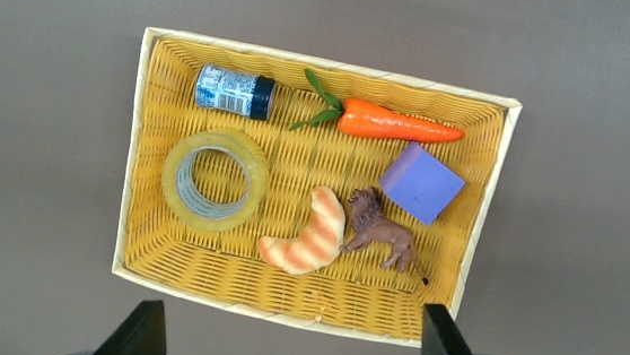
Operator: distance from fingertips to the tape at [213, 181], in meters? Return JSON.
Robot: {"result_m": 0.388}
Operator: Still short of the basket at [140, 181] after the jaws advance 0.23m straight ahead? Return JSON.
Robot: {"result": true}
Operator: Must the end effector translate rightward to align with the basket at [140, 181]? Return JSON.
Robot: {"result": false}
